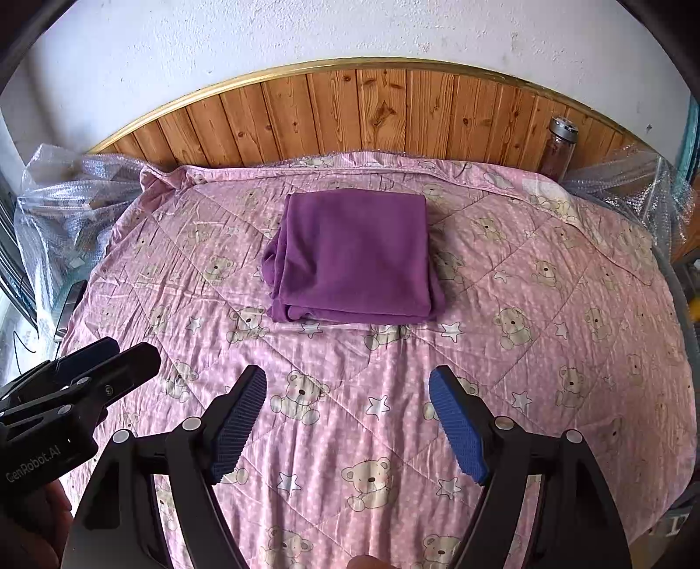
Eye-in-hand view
depth at the point at (528, 152): 17.3 inches.
measured depth of the point at (393, 483): 8.8 inches.
sensor-to-point at (230, 126) distance: 17.6 inches.
depth to the point at (267, 339): 12.6 inches.
the point at (195, 254) depth (from camera): 16.6 inches.
the point at (455, 105) depth estimate: 15.4 inches.
distance from camera to the point at (231, 187): 20.4 inches.
